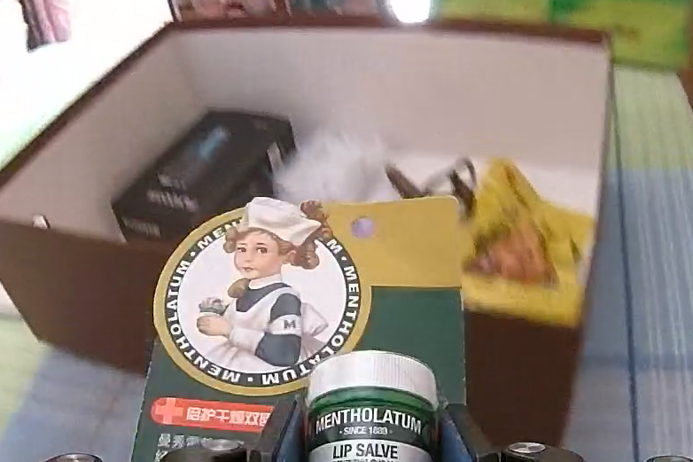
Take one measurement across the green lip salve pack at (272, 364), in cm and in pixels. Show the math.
Physical span ≈ 8.2 cm
Edges: (151, 363), (464, 367)
Span in the image = √((464 − 151)² + (367 − 363)²) = 313 px
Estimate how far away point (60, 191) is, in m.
0.420
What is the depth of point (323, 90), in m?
0.499
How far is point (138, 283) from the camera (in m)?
0.310
